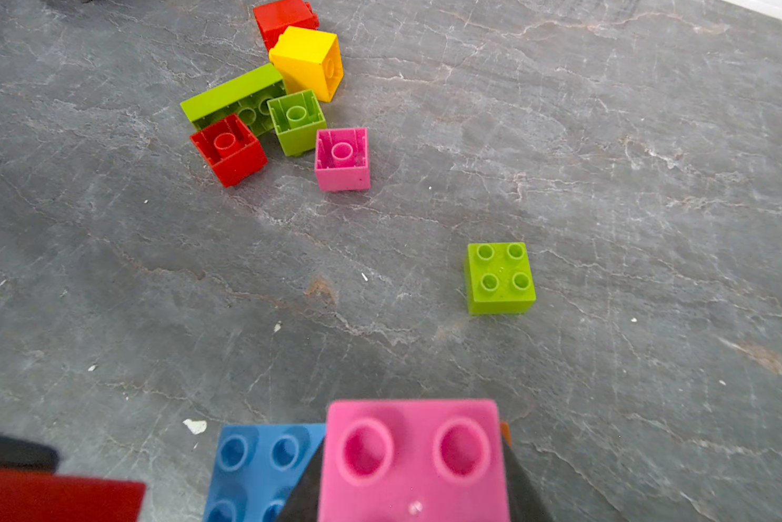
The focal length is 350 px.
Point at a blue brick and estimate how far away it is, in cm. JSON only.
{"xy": [264, 455], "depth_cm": 11.1}
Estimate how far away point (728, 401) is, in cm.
17.5
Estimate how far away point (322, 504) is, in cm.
5.8
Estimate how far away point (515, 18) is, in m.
0.323
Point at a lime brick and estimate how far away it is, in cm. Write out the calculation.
Position in the image: (296, 112)
Edge pixels: (290, 94), (307, 150)
Size in pixels = √((307 − 290)² + (150 − 94)²) = 59 px
True size ≈ 3.9 cm
Depth = focal length × true size / size in pixels = 350 × 3.9 / 59 = 23.1 cm
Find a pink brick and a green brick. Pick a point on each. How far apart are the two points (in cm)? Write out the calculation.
Pink brick: at (412, 492), depth ≈ 5.8 cm
Green brick: at (496, 268), depth ≈ 18.6 cm
Offset across the image ≈ 5.2 cm
Depth offset = 18.6 − 5.8 = 12.8 cm
Total distance = √(offset across the image² + depth offset²) = √(5.2² + 12.8²) = 13.8 cm
